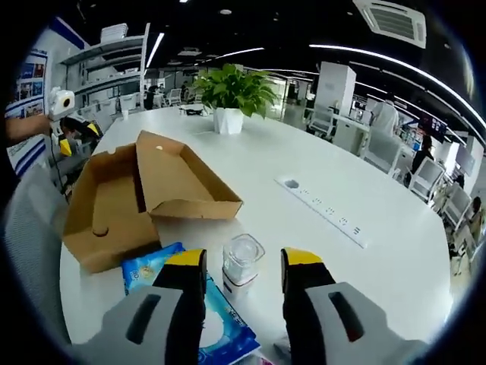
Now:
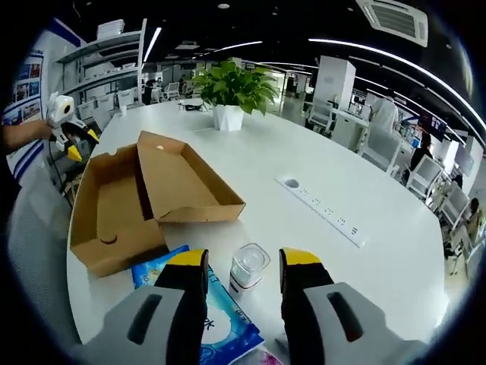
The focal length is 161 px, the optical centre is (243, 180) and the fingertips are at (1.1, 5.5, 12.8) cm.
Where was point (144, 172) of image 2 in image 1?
[141, 170]
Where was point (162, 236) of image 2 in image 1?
[157, 233]
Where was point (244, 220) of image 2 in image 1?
[241, 219]
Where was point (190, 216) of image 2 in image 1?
[184, 210]
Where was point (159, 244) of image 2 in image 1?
[153, 240]
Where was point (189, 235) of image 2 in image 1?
[185, 233]
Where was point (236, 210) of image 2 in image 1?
[233, 208]
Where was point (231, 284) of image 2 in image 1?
[224, 282]
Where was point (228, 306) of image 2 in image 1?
[222, 306]
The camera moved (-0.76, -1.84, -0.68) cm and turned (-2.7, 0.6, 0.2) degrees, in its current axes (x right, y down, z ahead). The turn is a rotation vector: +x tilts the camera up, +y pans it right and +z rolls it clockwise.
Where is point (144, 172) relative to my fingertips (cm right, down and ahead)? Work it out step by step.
Match in image 1: (141, 170)
Lens distortion: too large to triangulate
Depth ≈ 26.4 cm
Right of the camera ≈ -18.9 cm
Down from the camera ≈ -1.5 cm
Offset = (right, down, depth) - fingertips = (-18.9, -1.5, 26.4) - (1.1, 5.5, 12.8) = (-20.0, -7.0, 13.6) cm
Between the fingers? no
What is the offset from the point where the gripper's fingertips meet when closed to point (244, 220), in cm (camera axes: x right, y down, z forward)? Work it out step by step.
Match in image 1: (241, 219)
Lens distortion: small
Corrected for the turn = (241, 219) rotated by (2.7, -0.6, -0.2) degrees = (239, 211)
Shift in y = 211 - 220 = -9 px, too small to triangulate
Depth ≈ 31.6 cm
Right of the camera ≈ 0.0 cm
Down from the camera ≈ 8.1 cm
Offset = (right, down, depth) - fingertips = (0.0, 8.1, 31.6) - (1.1, 5.5, 12.8) = (-1.1, 2.6, 18.8) cm
Between the fingers? no
